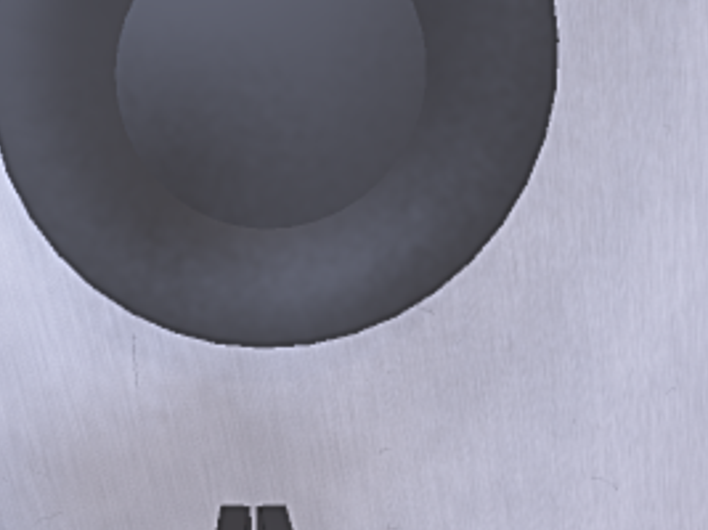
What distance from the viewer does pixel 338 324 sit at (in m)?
0.283

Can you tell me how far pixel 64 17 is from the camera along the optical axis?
24.0 cm

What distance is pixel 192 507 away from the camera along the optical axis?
12.17 inches

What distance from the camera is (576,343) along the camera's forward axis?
320mm

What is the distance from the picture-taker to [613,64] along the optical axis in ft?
0.956

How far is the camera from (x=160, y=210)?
0.267 m

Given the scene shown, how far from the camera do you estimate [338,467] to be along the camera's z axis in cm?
31.6

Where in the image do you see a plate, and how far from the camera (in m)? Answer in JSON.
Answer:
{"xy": [271, 56], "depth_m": 0.263}
